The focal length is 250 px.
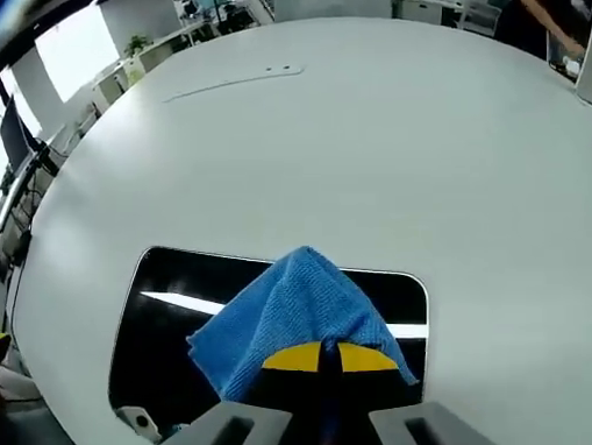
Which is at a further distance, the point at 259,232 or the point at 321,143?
the point at 321,143

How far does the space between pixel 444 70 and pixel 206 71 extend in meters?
0.49

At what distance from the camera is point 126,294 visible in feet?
0.57

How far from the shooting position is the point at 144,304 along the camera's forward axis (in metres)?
0.16

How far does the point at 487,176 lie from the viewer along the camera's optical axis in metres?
0.17

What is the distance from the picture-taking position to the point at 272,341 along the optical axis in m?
0.10

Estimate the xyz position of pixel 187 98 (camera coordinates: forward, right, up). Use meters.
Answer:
(0.381, -0.204, 0.230)

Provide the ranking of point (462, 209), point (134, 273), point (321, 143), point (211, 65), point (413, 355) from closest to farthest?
point (413, 355) → point (462, 209) → point (134, 273) → point (321, 143) → point (211, 65)

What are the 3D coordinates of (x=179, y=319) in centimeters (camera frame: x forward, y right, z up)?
(15.0, -8.4, -6.7)

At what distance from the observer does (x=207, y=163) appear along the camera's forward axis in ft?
0.80

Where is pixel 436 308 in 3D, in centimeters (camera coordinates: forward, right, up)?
(12.5, 8.5, -5.2)

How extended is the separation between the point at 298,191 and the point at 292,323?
0.12 meters

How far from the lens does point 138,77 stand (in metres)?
2.75

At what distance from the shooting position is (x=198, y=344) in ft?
0.42

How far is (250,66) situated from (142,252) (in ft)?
1.29

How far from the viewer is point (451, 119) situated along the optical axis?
222 millimetres

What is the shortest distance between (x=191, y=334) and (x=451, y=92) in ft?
1.32

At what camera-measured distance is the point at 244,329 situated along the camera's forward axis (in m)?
0.12

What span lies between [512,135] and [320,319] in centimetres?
30.6

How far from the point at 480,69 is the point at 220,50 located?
68.7cm

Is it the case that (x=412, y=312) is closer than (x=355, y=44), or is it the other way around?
(x=412, y=312)

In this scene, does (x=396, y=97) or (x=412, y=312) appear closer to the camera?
(x=412, y=312)

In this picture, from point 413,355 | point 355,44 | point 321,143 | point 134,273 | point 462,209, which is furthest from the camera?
point 355,44
